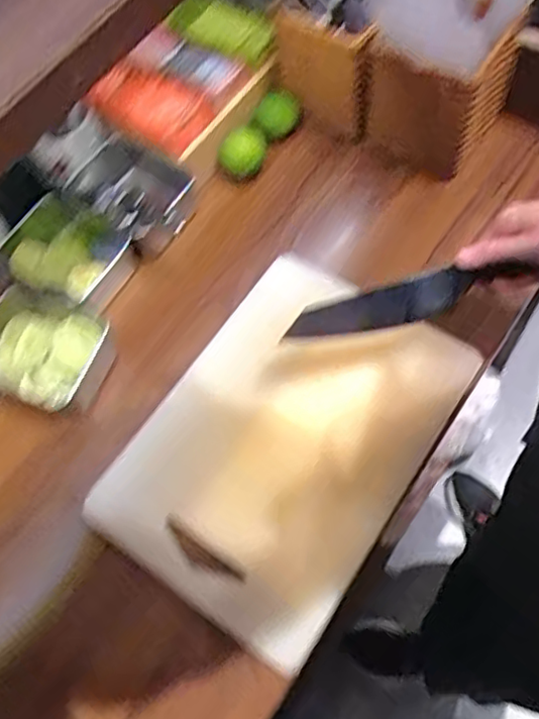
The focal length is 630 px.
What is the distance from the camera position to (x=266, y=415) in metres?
0.63

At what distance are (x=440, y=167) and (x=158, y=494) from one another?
0.48 metres

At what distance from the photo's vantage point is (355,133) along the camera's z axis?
74.8cm

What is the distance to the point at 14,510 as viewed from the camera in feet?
2.05

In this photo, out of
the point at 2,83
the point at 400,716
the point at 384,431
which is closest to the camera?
the point at 2,83

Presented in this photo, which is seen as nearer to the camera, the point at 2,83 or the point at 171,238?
the point at 2,83

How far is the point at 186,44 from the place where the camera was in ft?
2.48

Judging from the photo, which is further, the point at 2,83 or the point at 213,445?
the point at 213,445

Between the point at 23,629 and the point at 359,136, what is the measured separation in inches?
24.97

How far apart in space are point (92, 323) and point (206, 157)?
0.24m

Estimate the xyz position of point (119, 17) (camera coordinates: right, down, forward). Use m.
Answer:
(-0.101, -0.229, 0.415)

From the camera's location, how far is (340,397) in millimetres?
628

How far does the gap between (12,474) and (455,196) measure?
0.57m

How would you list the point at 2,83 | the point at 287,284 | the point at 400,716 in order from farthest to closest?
the point at 400,716
the point at 287,284
the point at 2,83

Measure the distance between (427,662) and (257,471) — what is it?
82.4 cm

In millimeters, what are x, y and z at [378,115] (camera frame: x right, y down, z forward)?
(129, -290, 742)

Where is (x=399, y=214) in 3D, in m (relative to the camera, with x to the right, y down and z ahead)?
(0.149, -0.167, 0.723)

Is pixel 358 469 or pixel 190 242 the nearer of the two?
pixel 358 469

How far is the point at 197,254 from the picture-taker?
0.72 m

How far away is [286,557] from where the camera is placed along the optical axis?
0.57m

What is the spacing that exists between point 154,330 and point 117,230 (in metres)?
0.13

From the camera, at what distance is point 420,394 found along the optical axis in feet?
2.03

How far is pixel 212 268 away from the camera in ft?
2.33
